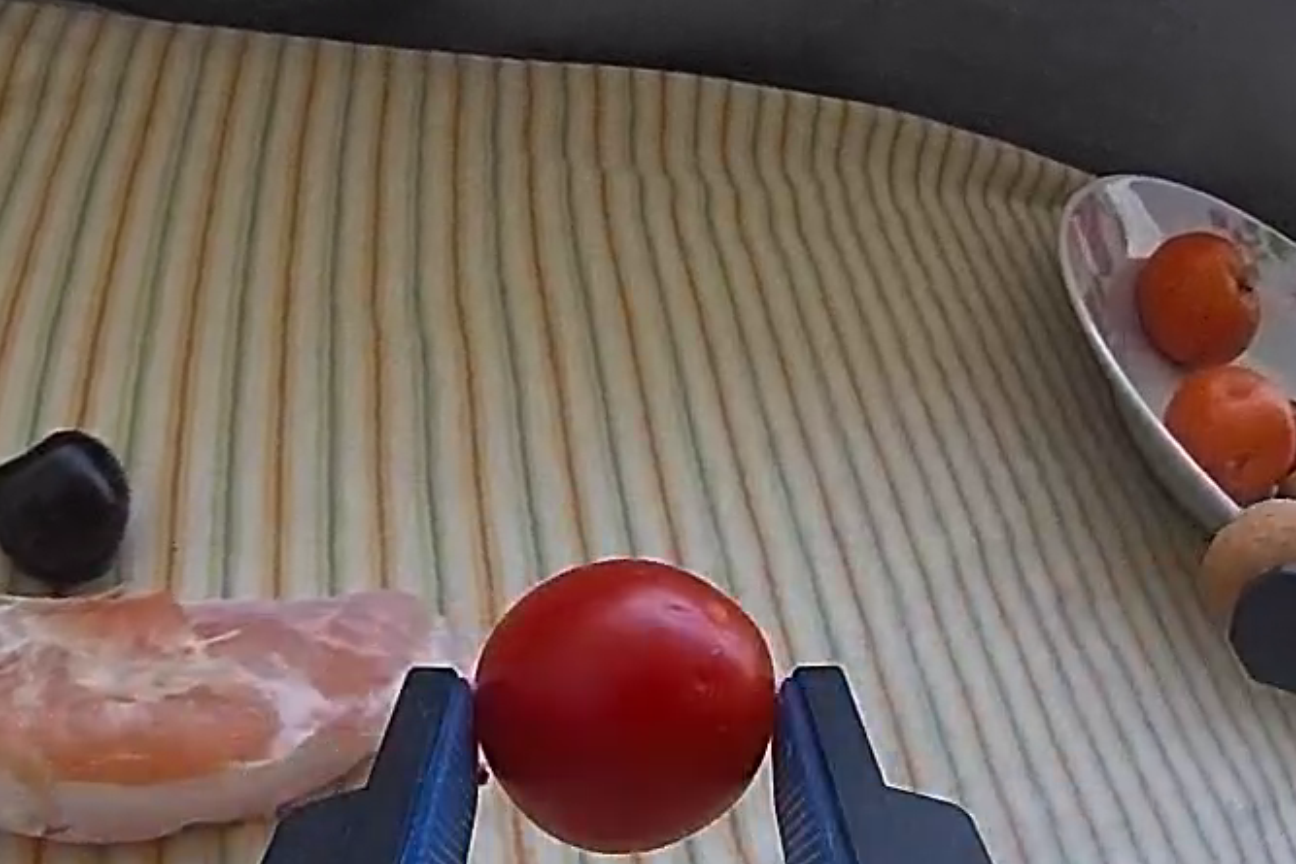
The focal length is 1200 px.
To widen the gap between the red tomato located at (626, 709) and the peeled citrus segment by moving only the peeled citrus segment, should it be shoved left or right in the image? left
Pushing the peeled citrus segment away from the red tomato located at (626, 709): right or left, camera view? left
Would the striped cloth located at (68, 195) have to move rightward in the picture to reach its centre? yes
